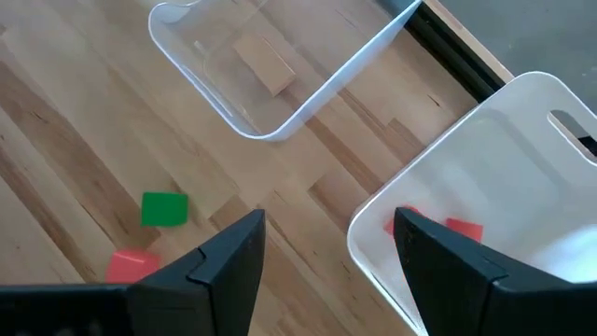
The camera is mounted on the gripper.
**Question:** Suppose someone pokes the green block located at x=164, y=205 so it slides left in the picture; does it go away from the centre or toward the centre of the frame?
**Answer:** Away from the centre.

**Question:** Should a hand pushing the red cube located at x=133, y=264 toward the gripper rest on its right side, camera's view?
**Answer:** No.

